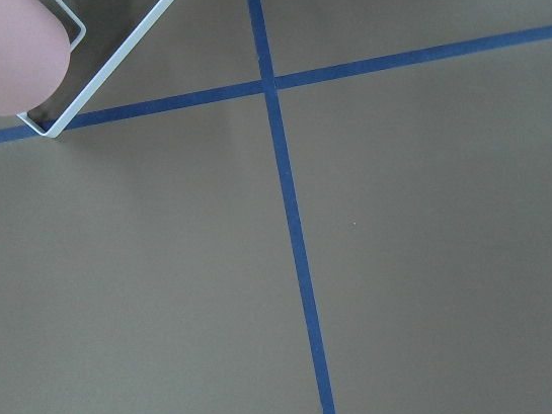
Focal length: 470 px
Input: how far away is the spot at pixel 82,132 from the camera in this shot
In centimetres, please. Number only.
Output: 36.4
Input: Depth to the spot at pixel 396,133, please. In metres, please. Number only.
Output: 0.358
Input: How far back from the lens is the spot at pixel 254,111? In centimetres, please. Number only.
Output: 36.1
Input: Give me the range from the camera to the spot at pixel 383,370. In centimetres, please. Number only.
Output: 36.1
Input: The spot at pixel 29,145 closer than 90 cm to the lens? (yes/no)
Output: Yes.
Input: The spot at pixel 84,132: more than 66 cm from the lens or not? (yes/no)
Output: No.
